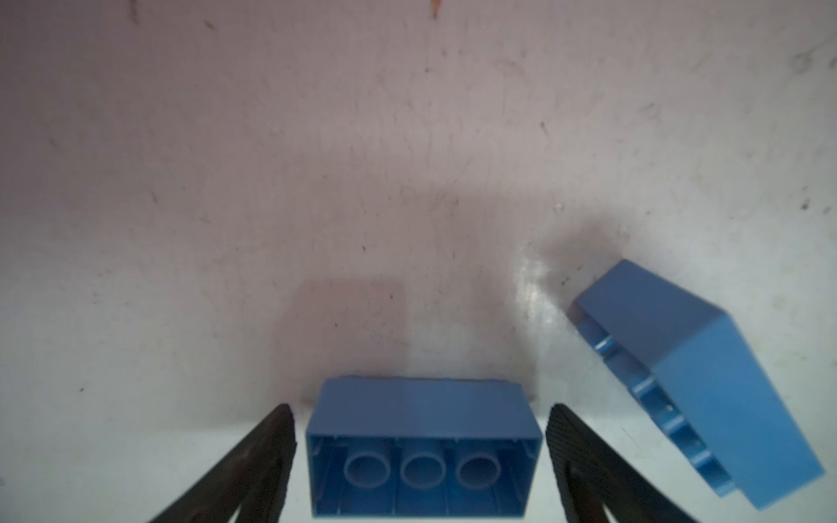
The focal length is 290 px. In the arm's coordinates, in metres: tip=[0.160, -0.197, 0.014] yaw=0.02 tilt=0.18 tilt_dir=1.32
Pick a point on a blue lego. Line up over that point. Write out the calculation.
Blue lego: pixel (420, 447)
Where the gripper would land: (418, 426)
Offset right in the image ≈ 0.000 m
Offset up in the image ≈ 0.005 m, ignoring height (the point only appears below the landing spot because of the viewpoint)
Image right, in the arm's axes = (cos(yaw), sin(yaw)) = (cos(0.02), sin(0.02)) = (1.000, 0.020)
Image up, in the arm's axes = (-sin(yaw), cos(yaw)) = (-0.020, 1.000)
Move = offset right × image right + offset up × image up = 0.000 × (1.000, 0.020) + 0.005 × (-0.020, 1.000) = (0.000, 0.005) m
Goal = tip + move = (0.160, -0.197) + (0.000, 0.005) = (0.160, -0.192) m
Distance to move = √(0.000² + 0.005²) = 0.005 m
Lined up before the move (within 0.02 m)? 0.005 < 0.02, so yes
